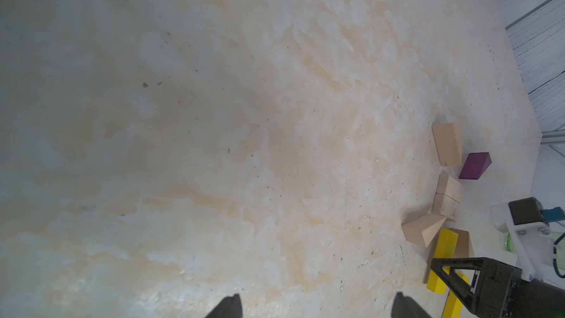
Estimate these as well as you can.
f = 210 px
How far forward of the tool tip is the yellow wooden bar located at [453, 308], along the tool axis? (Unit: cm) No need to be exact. 17
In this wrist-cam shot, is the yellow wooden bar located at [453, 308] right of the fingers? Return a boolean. True
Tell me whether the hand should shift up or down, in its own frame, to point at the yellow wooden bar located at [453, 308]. down
